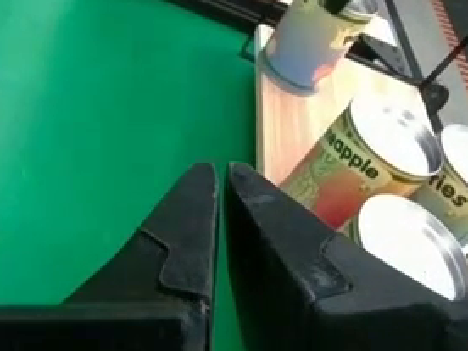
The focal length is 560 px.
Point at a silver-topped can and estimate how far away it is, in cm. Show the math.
Position in the image: (314, 34)
Edge pixels: (287, 12), (349, 50)
Apparent size = √((349 − 287)² + (50 − 12)²) = 73 px
Actual size ≈ 6.4 cm
Depth = focal length × actual size ÷ apparent size = 560 × 6.4 ÷ 73 = 49.1 cm
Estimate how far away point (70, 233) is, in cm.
37.8
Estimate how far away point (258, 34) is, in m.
0.56
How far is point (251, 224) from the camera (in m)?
0.08
